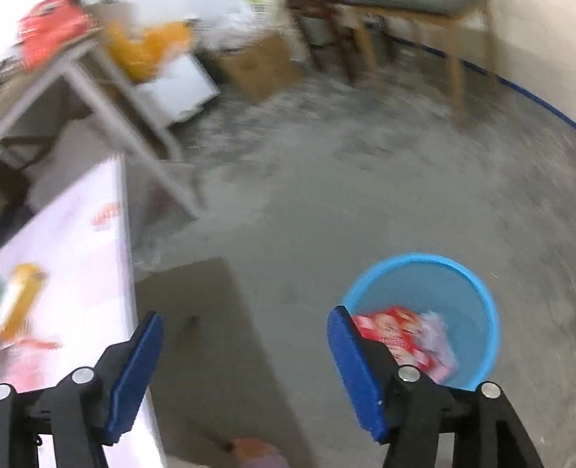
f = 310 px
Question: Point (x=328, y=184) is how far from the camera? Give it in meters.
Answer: 0.912 m.

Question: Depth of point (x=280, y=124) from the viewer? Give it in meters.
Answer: 1.182 m.

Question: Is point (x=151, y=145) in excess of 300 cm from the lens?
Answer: Nope.

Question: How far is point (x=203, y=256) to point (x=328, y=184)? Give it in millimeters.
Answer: 441 mm.

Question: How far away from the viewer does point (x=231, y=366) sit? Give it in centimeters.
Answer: 68.7 cm.

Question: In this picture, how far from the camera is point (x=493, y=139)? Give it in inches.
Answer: 30.5 in.

